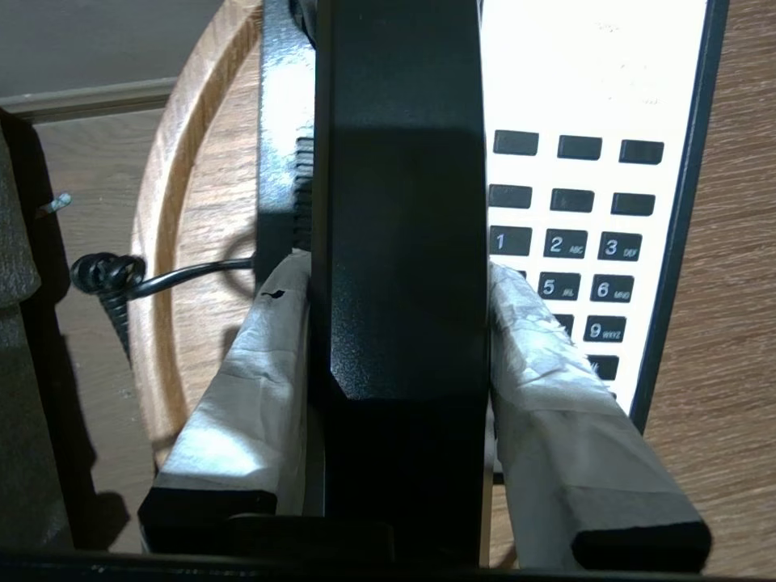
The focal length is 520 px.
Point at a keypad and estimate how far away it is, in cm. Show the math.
Pixel: (566, 241)
Endpoints: (546, 242), (585, 245)
Apparent span = sqrt((585 - 546)^2 + (245 - 242)^2) = 39 px
Actual span: about 1.4 cm
Distance = focal length * actual span / apparent span = 520 * 1.4 / 39 = 18.7 cm
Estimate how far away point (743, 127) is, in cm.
22.7
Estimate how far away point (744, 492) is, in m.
0.250
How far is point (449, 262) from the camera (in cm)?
11.3
